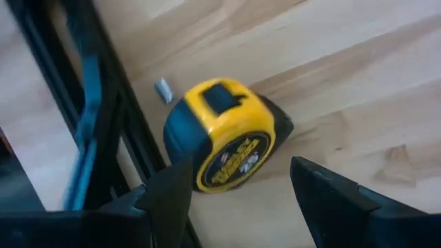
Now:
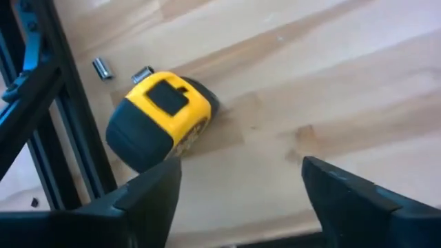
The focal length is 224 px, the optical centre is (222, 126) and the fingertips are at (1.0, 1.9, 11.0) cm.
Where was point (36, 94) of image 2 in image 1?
[107, 133]
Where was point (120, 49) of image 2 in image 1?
[183, 67]
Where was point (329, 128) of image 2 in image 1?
[426, 148]
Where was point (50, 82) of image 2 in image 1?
[114, 115]
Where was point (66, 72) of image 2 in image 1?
[125, 100]
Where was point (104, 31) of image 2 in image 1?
[163, 46]
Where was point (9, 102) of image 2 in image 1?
[85, 145]
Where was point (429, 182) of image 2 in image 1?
out of view
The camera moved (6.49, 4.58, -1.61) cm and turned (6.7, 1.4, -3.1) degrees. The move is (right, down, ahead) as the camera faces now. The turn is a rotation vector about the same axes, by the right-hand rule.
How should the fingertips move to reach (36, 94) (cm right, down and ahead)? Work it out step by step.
Same point in image 1: (107, 133)
Lens distortion: small
Corrected for the turn = (107, 133) rotated by (-6.7, -1.4, 3.1) degrees = (98, 153)
Shift in x = 98 − 36 = 62 px
Pixels from centre = 98 − 222 = -124 px
Depth = (focal length × move right − pixels from centre × move ahead) / shift = (224 × 6.49 − (-124) × (-1.61)) / 62 = (1453.76 − 199.64) / 62 = 1254.12 / 62 = 20.2 cm
Right of the camera ≈ -17.0 cm
Down from the camera ≈ -2.9 cm
From the fingertips = (right, down, depth) − fingertips = (-17.0, -2.9, 20.2) − (1.0, 1.9, 11.0) = (-18.0, -4.8, 9.2) cm
Would closing now pinch that exact spot? no
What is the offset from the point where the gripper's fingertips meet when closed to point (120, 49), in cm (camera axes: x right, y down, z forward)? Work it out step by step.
Same point in image 1: (183, 67)
Lens distortion: small
Corrected for the turn = (183, 67) rotated by (-6.7, -1.4, 3.1) degrees = (181, 92)
Shift in x = 181 − 120 = 61 px
Pixels from centre = 181 − 222 = -41 px
Depth = (focal length × move right − pixels from centre × move ahead) / shift = (224 × 6.49 − (-41) × (-1.61)) / 61 = (1453.76 − 66.01) / 61 = 1387.75 / 61 = 22.8 cm
Right of the camera = (x − centre x) × depth / focal length = (120 − 222) × 22.8 / 224 = -10.4 cm
Down from the camera = (y − centre y) × depth / focal length = (49 − 126) × 22.8 / 224 = -7.8 cm
From the fingertips = (right, down, depth) − fingertips = (-10.4, -7.8, 22.8) − (1.0, 1.9, 11.0) = (-11.4, -9.7, 11.8) cm
Would closing now pinch that exact spot? no
